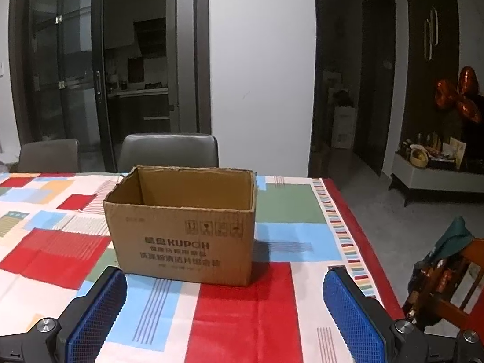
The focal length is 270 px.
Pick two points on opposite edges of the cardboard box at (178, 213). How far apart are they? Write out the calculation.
Real span ≈ 20.4 cm
Edges: (175, 279), (181, 168)
Span in the image = √((181 - 175)² + (279 - 168)²) = 111 px
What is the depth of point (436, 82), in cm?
181.9
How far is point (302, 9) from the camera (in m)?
1.209
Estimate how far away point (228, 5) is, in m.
1.244
